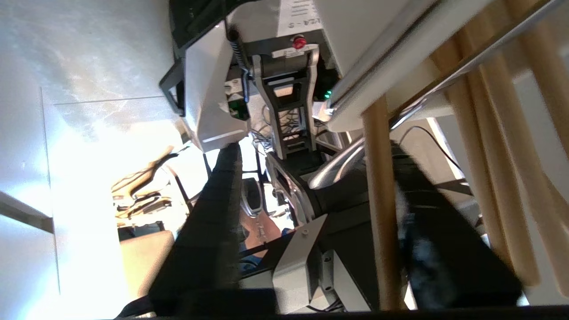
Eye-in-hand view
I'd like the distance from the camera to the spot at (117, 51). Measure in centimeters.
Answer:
Approximately 75.7 cm.
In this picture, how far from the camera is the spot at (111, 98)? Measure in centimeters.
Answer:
About 92.3 cm from the camera.
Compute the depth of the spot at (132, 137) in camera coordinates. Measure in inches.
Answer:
The depth is 46.3 in.
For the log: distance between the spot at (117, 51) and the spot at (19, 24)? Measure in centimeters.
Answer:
Just about 18.7 cm.
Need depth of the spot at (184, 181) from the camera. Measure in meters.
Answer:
About 1.750 m.
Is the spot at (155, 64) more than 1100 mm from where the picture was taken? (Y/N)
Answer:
N
